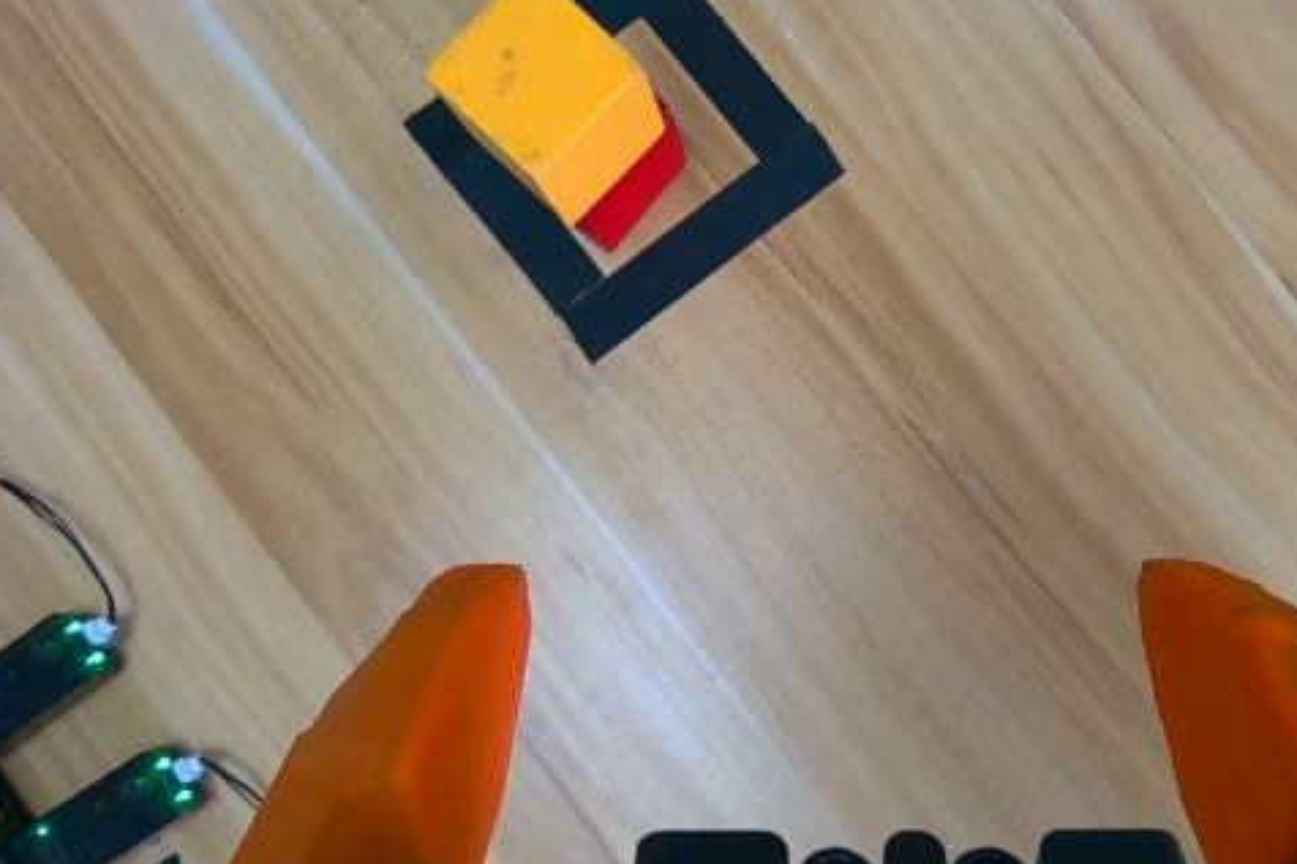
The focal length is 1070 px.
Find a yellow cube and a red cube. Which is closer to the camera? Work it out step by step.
Yellow cube: pixel (540, 83), depth ≈ 26.3 cm
Red cube: pixel (658, 170), depth ≈ 32.5 cm
Depths: 26.3 < 32.5
Closer to the camera: yellow cube
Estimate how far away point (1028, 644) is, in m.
0.34
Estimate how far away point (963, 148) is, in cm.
34.2
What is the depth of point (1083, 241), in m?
0.34
